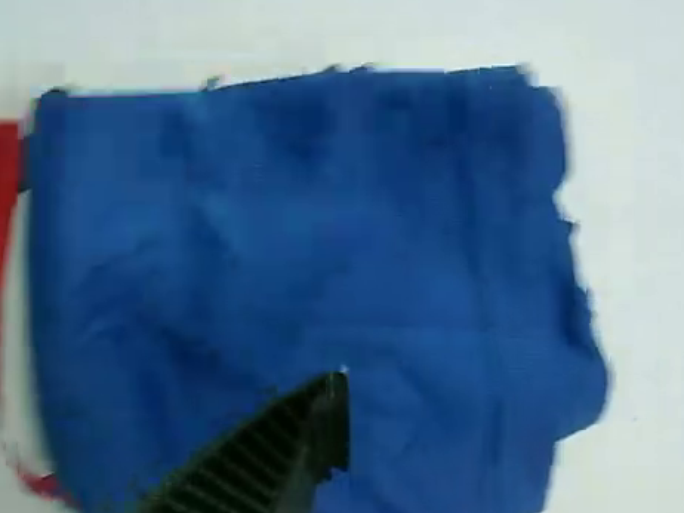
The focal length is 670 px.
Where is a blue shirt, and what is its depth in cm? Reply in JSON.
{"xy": [298, 285], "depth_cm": 23.0}
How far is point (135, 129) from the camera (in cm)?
23.6
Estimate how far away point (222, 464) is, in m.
0.103
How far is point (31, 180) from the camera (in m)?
0.230
